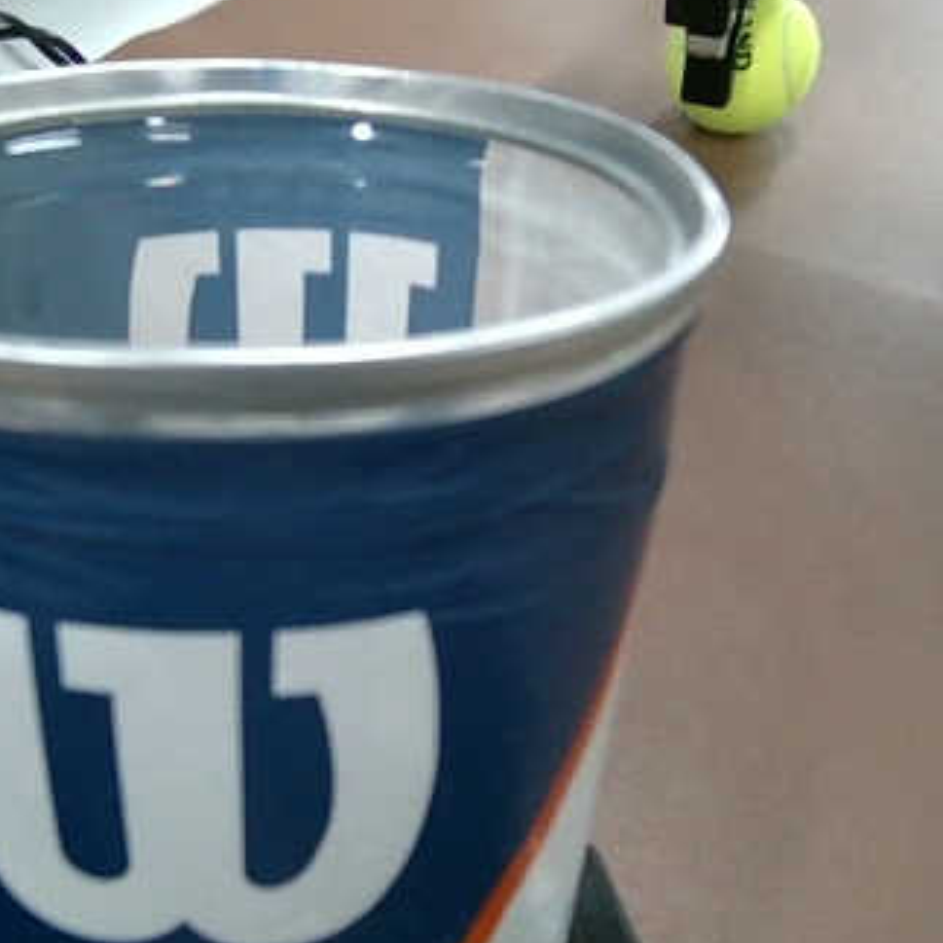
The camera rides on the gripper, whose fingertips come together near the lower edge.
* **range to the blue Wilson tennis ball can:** 7.7 centimetres
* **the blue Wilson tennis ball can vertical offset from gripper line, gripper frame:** 7.7 centimetres up
